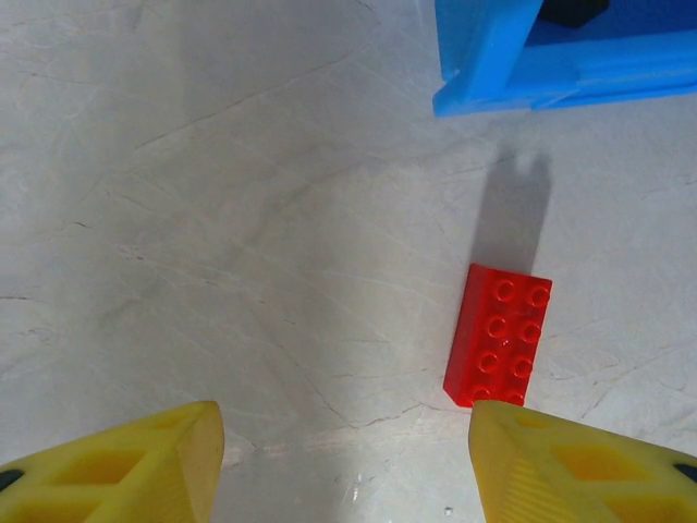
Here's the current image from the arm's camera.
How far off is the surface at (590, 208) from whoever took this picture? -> It's 20.5 cm away.
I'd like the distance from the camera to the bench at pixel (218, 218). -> I'd estimate 18.7 cm.
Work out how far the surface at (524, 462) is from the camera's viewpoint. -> Roughly 6.7 cm from the viewpoint.
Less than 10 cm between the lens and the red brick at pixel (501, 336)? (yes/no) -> No
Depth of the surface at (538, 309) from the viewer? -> It's 18.7 cm away.
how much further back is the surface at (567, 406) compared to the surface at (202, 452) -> The surface at (567, 406) is 13.7 cm farther back.
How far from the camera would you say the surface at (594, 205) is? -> That's 20.5 cm.
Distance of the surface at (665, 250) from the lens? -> 21.2 cm from the camera.
